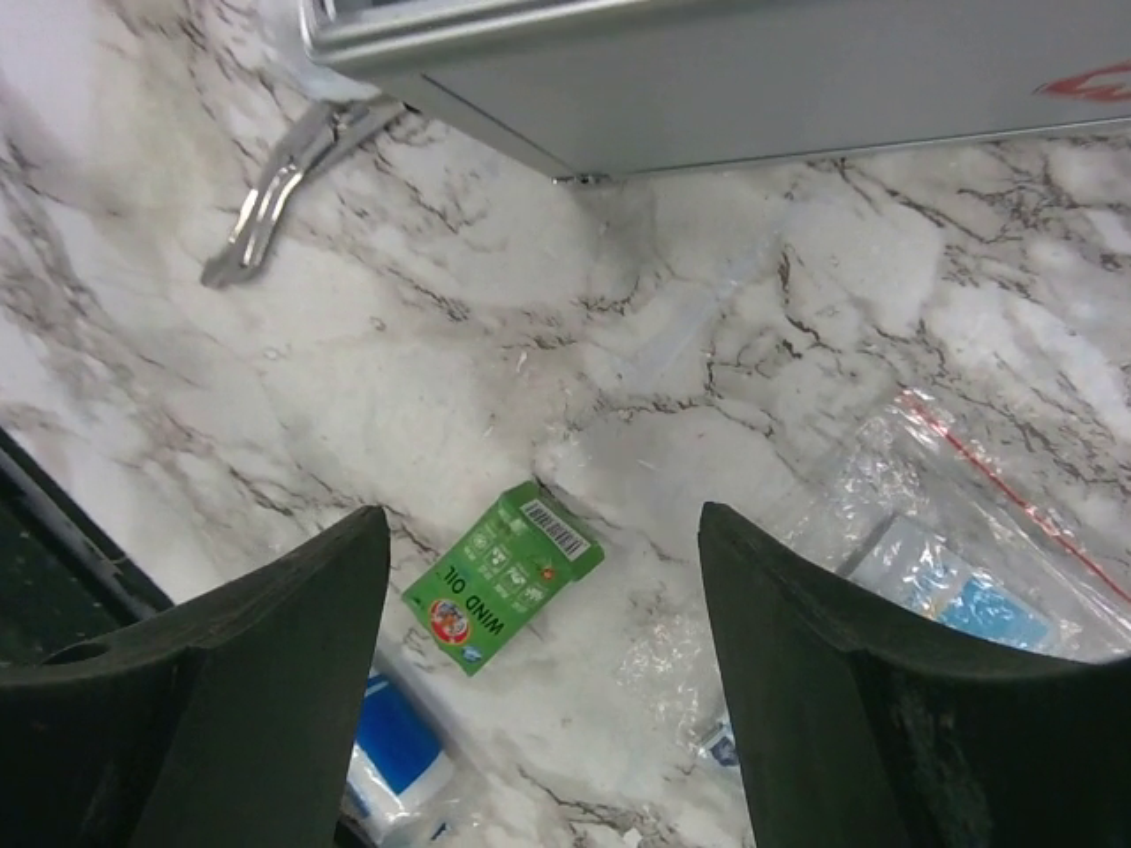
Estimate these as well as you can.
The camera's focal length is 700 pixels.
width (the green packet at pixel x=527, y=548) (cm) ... 3.2
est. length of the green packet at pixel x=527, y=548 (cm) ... 5.9
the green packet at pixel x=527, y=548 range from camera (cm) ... 20.2
